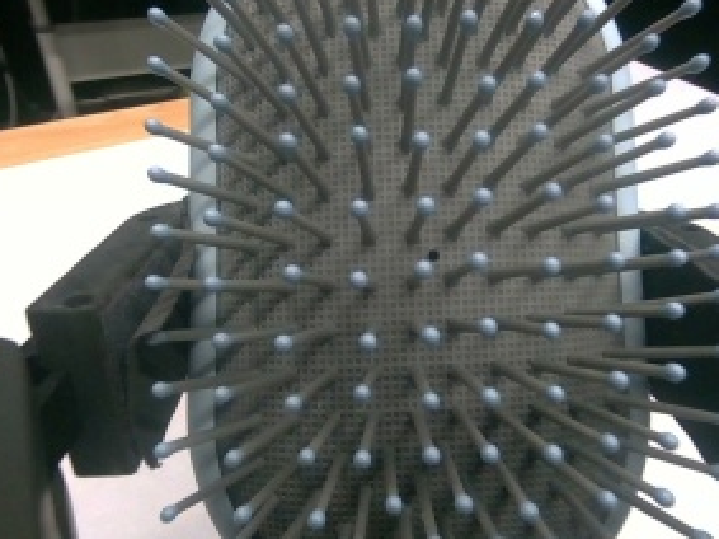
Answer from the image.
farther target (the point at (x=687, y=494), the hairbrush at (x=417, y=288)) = the point at (x=687, y=494)
